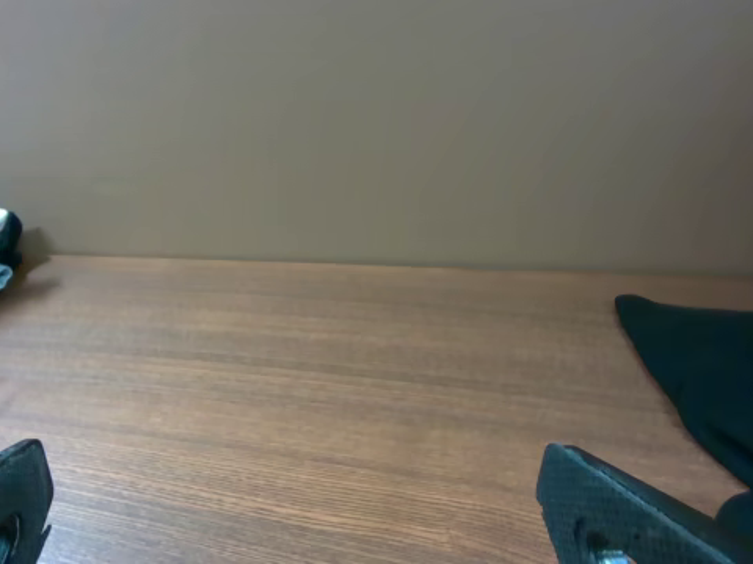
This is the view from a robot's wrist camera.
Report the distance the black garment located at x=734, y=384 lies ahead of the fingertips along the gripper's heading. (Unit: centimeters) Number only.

24.0

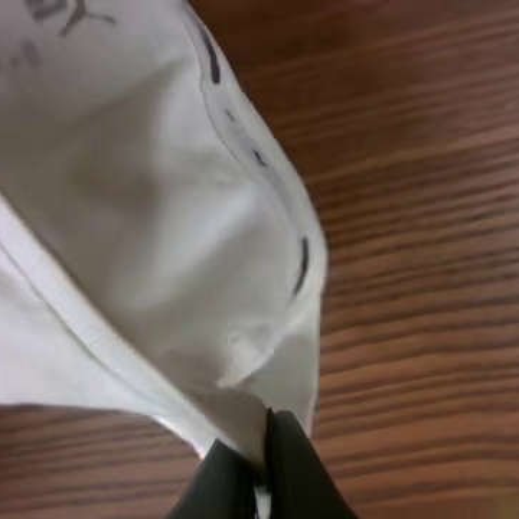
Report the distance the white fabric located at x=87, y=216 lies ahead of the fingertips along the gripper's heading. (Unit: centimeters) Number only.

7.0

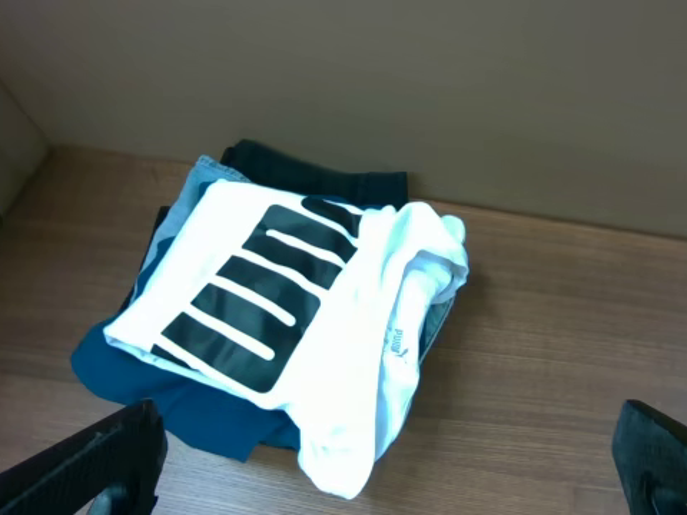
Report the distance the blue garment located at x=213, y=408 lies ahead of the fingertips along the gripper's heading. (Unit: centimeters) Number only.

18.3

